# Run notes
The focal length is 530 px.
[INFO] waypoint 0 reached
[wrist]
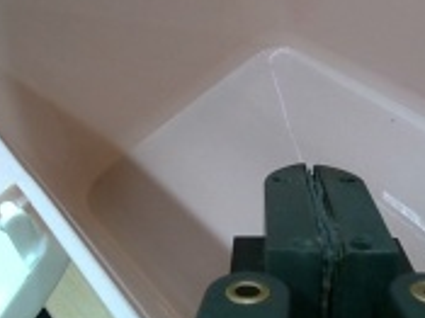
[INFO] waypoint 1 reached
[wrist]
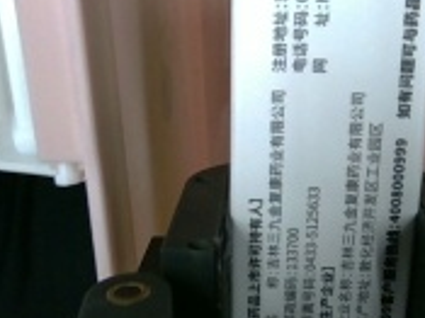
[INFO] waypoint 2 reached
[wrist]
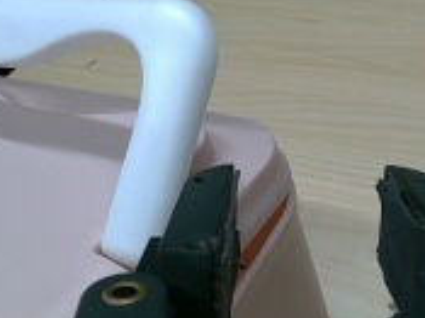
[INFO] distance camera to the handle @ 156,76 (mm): 149
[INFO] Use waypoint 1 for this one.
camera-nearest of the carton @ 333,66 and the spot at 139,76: carton @ 333,66
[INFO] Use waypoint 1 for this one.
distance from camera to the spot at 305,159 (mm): 80
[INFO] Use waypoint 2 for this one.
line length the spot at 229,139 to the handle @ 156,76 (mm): 56
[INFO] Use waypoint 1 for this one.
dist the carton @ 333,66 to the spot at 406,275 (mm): 35
